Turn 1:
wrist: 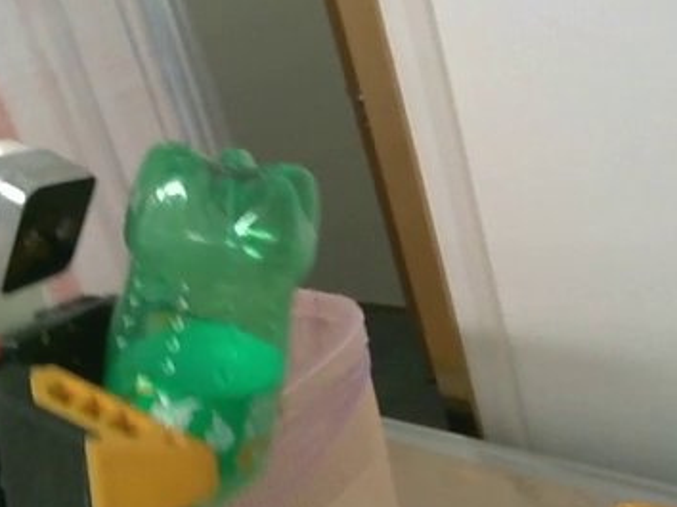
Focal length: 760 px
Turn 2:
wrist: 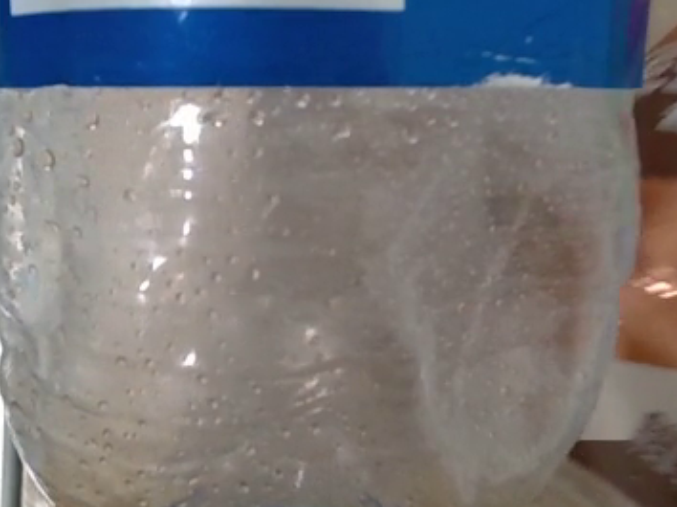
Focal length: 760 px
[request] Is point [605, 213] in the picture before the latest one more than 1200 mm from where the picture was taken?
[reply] No
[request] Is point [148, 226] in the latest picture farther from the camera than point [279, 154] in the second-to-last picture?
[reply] No
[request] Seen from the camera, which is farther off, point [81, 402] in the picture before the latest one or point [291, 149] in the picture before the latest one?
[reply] Point [291, 149] in the picture before the latest one
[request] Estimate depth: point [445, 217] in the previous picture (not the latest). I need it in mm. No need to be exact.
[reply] 873 mm
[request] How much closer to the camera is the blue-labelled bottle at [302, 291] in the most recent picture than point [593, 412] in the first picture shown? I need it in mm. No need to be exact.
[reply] 791 mm
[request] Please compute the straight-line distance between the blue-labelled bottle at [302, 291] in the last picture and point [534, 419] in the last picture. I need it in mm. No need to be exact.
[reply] 26 mm
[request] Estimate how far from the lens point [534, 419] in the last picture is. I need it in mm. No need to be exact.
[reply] 70 mm
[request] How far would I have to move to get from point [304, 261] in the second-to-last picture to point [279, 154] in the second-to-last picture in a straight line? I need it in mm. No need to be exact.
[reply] 2792 mm
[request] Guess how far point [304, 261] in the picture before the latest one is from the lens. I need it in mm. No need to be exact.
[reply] 233 mm
